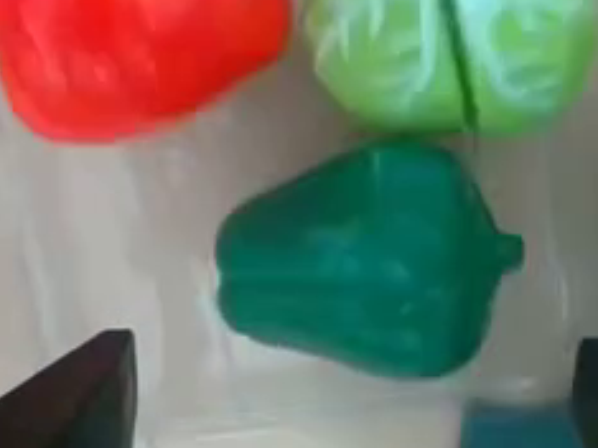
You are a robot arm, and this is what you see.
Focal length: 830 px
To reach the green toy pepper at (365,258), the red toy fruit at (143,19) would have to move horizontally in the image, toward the right.
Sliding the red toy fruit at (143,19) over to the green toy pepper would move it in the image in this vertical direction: down.
